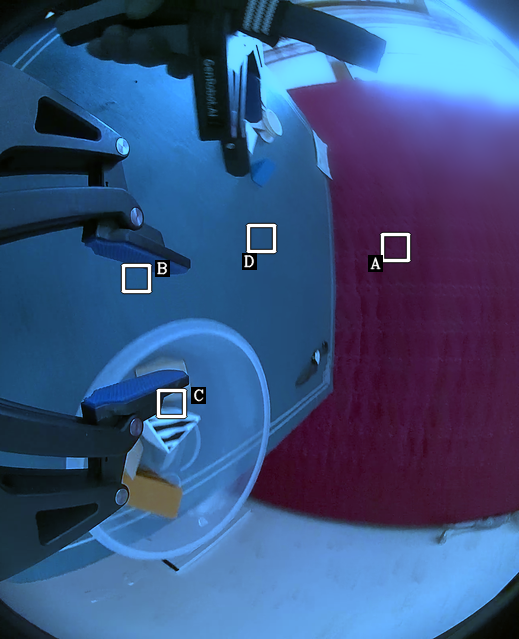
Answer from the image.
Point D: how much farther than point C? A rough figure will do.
About 12 cm
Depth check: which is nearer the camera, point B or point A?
Point B
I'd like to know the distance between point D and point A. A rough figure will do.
About 49 cm
